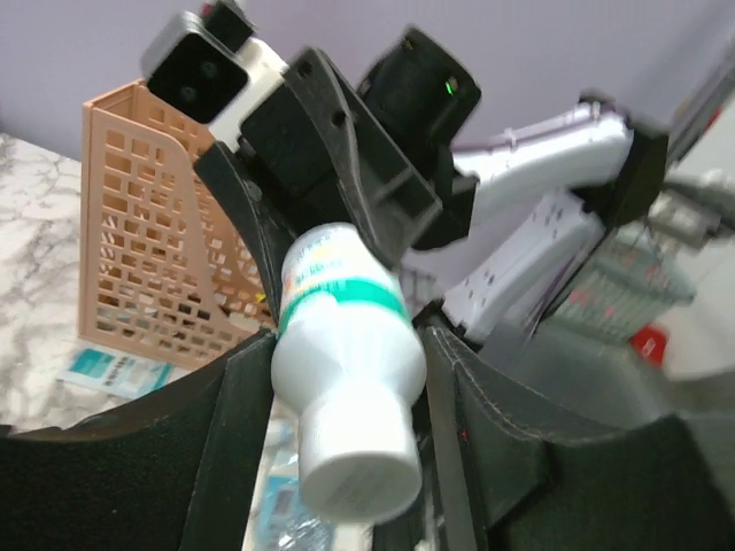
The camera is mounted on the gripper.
* **the bottle_width:** 0.04 m
* **the bottle depth value:** 0.12 m
